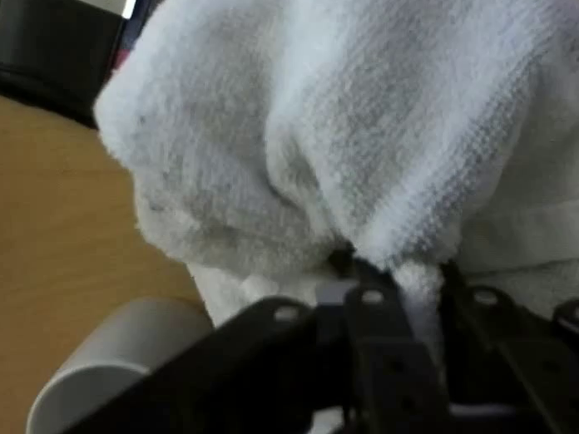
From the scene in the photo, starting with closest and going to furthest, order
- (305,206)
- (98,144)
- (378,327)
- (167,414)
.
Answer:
(167,414), (378,327), (305,206), (98,144)

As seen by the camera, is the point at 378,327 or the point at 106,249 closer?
the point at 378,327

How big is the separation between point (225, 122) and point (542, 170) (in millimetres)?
74

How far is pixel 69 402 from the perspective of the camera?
0.28 meters

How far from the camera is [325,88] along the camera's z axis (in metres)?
0.13

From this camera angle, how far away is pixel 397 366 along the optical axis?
0.10 meters

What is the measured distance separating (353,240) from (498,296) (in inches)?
1.29

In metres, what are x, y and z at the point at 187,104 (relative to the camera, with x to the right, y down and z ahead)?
(-0.023, -0.026, 0.138)

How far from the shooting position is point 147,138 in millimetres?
138

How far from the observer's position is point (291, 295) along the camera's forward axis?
0.16 meters

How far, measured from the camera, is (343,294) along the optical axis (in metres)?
0.14

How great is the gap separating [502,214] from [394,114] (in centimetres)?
4.1

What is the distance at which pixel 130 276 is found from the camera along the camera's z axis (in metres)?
0.33

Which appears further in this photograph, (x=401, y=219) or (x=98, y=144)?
(x=98, y=144)

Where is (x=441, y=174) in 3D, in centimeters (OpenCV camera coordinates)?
(3.2, -0.9, 12.8)

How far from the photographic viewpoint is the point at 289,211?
147 millimetres

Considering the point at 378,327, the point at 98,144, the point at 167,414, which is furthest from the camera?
the point at 98,144

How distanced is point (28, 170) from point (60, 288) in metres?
0.07

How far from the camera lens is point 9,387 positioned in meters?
0.35

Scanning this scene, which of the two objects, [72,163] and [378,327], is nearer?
[378,327]

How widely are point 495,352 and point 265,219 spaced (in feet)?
0.20

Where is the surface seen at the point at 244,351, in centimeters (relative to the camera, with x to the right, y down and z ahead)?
(-0.8, 2.4, 10.8)

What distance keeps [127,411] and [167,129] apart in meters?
0.07
